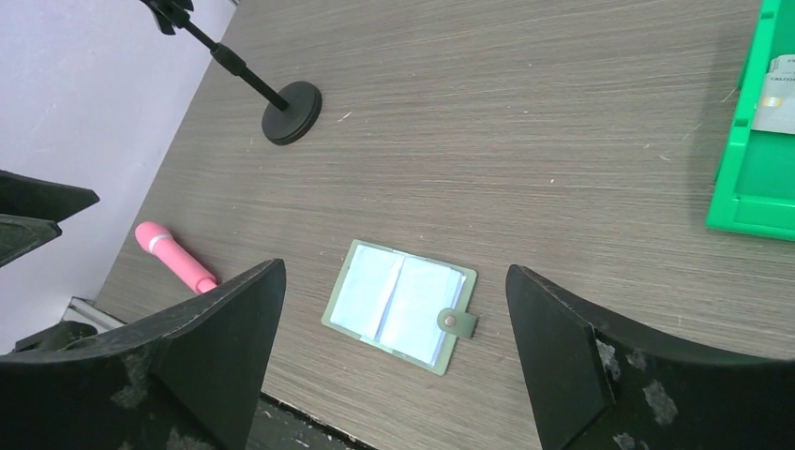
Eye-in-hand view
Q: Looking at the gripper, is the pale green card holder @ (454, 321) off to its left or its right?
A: right
